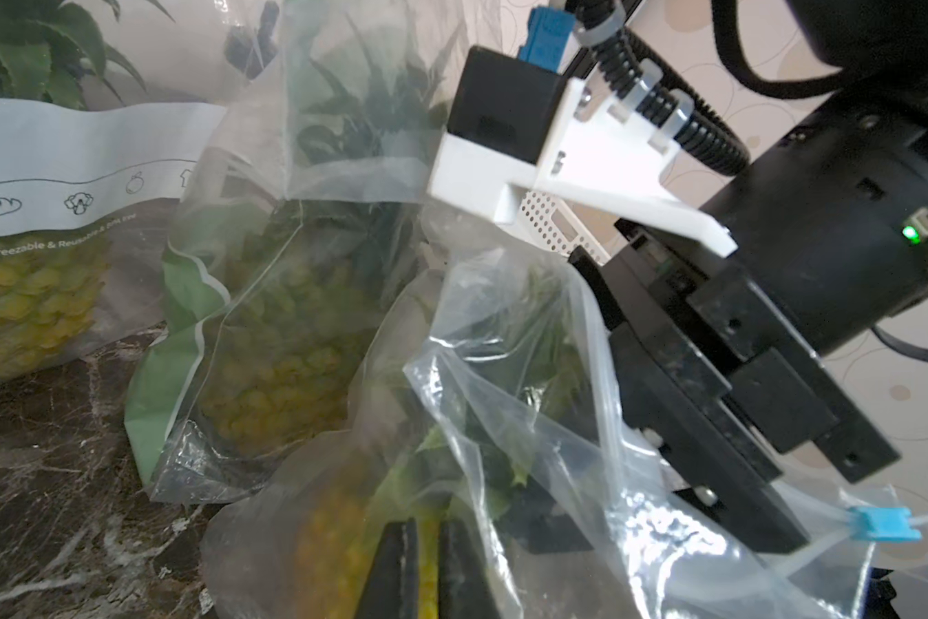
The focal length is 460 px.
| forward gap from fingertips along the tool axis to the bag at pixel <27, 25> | 10.6 centimeters. |
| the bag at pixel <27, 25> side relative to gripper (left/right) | Left. |
